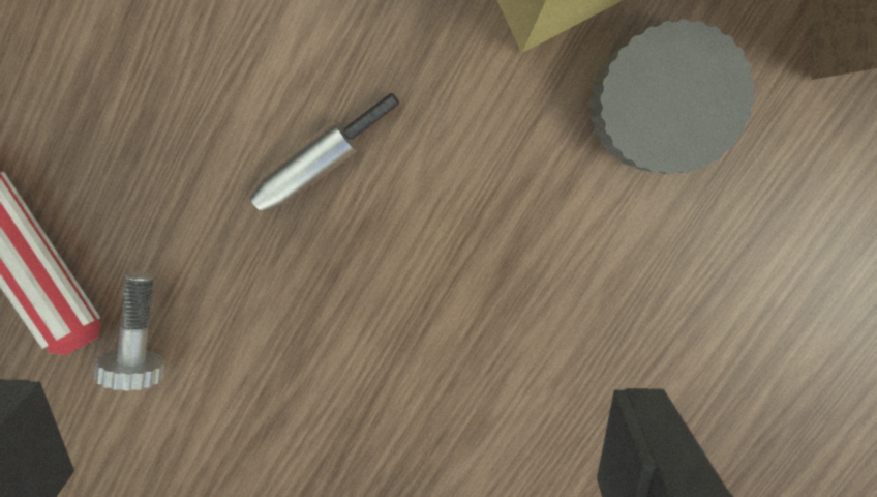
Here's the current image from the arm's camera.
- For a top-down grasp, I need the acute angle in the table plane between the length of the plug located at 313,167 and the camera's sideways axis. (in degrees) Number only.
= 36
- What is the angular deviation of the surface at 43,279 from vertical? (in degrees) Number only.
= 38
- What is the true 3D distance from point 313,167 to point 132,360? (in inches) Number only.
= 3.2
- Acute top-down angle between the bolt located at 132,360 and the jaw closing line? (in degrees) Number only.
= 80
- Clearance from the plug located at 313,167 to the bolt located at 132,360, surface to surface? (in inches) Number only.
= 1.6
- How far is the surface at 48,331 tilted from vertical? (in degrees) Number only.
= 81
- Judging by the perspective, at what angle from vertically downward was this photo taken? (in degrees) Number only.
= 11
